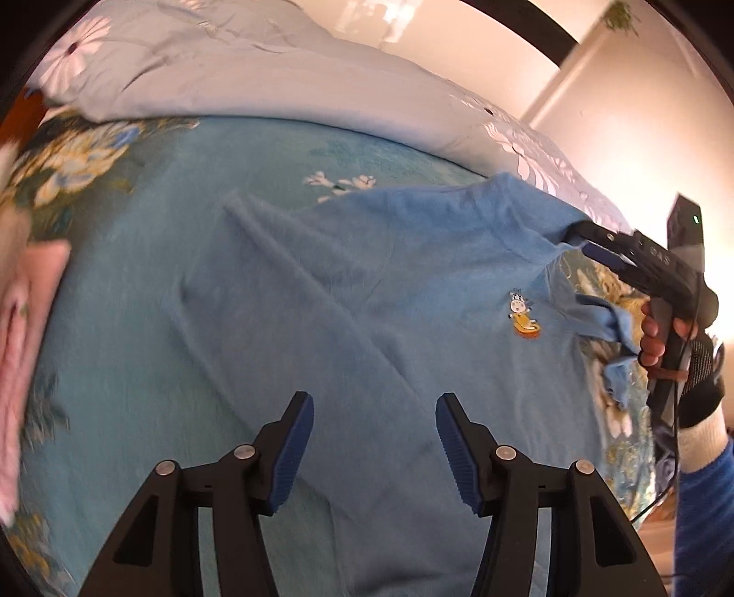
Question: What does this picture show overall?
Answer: A blue garment with a small cartoon figure on it lies on floral bedding, with black gripper jaws at the bottom and a hand holding another black gripper device at the right.

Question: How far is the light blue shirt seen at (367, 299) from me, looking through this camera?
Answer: 21.3 cm

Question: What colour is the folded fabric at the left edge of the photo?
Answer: The folded fabric at the left edge is pink.

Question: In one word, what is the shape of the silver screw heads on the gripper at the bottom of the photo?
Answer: Round

